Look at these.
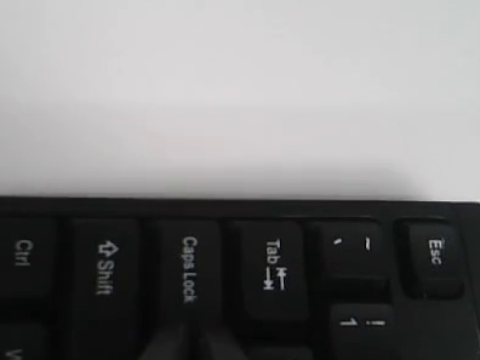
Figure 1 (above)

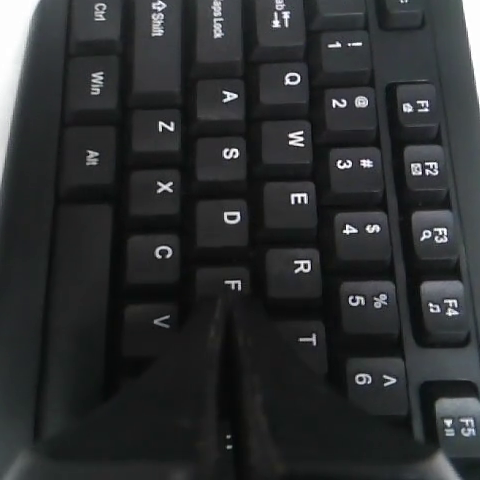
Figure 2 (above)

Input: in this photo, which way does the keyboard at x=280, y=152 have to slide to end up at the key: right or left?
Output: left
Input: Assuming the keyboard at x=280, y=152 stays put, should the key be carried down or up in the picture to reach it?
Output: down
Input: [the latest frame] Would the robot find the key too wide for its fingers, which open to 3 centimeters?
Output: no
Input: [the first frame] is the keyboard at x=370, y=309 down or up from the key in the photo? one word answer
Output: down
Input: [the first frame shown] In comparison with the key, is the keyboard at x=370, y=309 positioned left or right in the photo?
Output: right
